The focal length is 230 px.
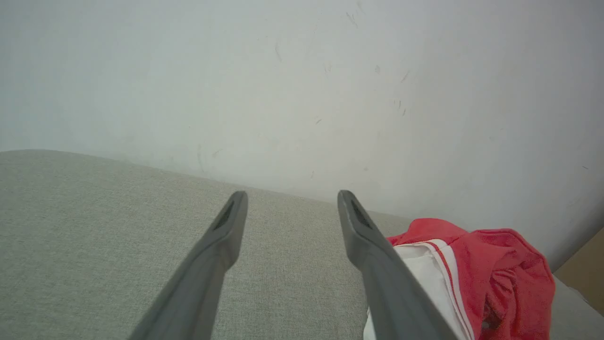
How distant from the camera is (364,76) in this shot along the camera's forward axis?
1.567 feet

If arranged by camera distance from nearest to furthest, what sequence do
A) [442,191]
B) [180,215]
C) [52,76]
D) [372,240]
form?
[372,240]
[180,215]
[52,76]
[442,191]

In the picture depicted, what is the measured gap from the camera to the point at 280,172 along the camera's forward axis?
0.564 meters

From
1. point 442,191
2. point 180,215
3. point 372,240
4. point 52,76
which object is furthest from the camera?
point 442,191

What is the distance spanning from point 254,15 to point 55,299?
18.03 inches

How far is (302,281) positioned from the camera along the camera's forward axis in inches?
9.68

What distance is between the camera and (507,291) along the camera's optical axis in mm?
200

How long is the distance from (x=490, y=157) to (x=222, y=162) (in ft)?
2.239

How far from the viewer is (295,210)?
379mm

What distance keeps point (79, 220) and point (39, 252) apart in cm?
4.8

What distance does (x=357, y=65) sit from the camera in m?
0.467

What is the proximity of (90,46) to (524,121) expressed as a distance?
96.2cm

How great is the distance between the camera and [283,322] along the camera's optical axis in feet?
0.664

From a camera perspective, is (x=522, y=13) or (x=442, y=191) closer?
(x=522, y=13)

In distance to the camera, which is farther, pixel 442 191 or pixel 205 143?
pixel 442 191

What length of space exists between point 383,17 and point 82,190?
55.4cm

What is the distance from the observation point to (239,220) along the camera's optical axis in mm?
90

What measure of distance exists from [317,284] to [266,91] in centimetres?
36.9

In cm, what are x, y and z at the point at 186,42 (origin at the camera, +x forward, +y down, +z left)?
(42.4, -22.5, 20.6)

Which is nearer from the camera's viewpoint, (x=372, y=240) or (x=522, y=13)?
(x=372, y=240)

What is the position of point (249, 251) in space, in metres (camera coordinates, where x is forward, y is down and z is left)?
(0.266, 0.099, 0.055)

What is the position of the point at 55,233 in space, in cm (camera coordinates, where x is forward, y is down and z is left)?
(22.0, 6.8, 24.0)

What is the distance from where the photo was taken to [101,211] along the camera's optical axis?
0.263m
